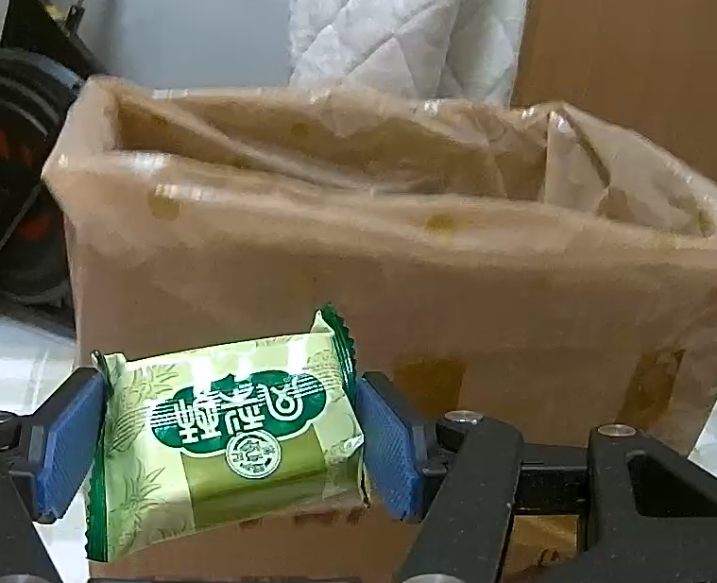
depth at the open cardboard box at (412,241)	23.1 cm.
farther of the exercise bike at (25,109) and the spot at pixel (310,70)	The exercise bike at (25,109).
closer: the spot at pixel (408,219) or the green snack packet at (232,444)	The green snack packet at (232,444).
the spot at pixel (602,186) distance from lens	40.9 cm.
